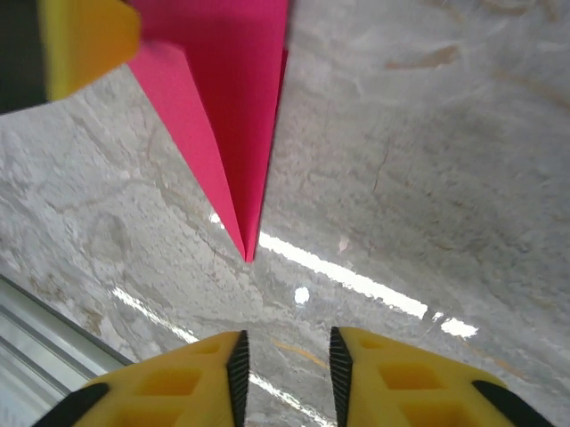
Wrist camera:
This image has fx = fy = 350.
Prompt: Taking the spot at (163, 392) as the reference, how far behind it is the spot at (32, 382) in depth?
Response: ~7.6 in

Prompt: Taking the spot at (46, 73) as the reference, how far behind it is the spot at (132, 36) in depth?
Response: ~0.9 in

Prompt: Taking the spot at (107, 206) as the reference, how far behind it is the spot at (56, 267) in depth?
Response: ~1.2 in

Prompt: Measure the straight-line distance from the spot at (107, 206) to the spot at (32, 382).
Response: ~6.9 in

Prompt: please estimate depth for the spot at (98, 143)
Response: ~7.4 in

